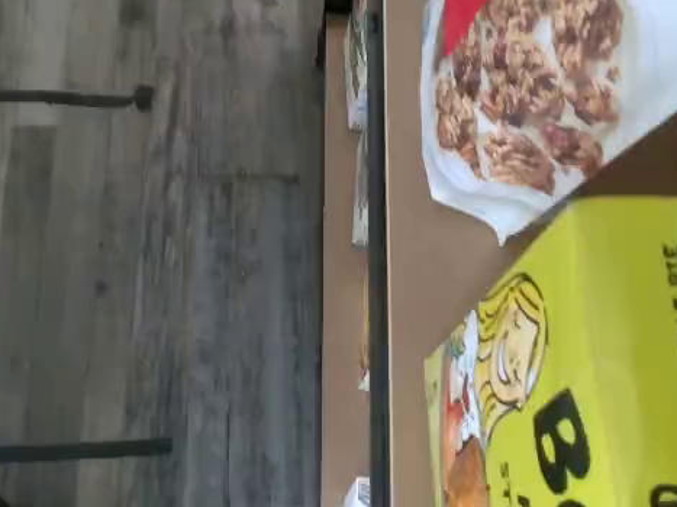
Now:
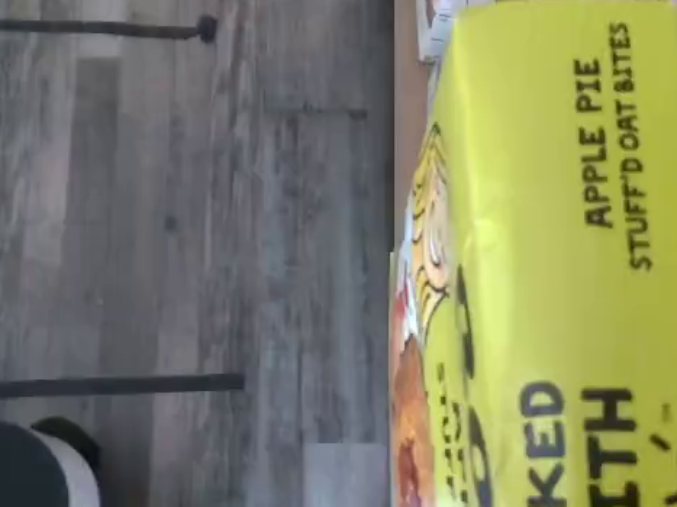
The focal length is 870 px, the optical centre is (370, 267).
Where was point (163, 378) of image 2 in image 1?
[88, 445]
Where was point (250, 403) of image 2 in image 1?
[176, 468]
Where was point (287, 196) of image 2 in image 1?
[220, 260]
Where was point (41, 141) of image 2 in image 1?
out of view
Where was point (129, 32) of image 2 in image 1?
[66, 101]
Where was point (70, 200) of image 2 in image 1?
out of view
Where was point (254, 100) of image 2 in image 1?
[188, 167]
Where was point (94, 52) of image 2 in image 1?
[30, 120]
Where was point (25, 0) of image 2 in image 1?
out of view
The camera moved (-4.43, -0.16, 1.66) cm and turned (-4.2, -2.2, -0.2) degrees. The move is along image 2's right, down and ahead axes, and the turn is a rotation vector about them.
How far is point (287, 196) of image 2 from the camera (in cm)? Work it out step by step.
In image 1: (220, 260)
Lens distortion: small
With the camera's turn undone = (220, 260) rotated by (4.2, 2.2, 0.2) degrees = (254, 196)
Parallax in x = 254 - 287 = -33 px
Pixels from centre = 254 - 370 = -116 px
Depth = (focal length * move right - pixels from centre * move ahead) / parallax = (870 * (-4.43) - (-116) * 1.66) / (-33) = (-3854.1 - (-192.56)) / (-33) = -3661.54 / (-33) = 111.0 cm
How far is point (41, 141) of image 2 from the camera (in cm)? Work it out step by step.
In image 1: out of view, so can't triangulate
Depth by eye ≈ 110.4 cm
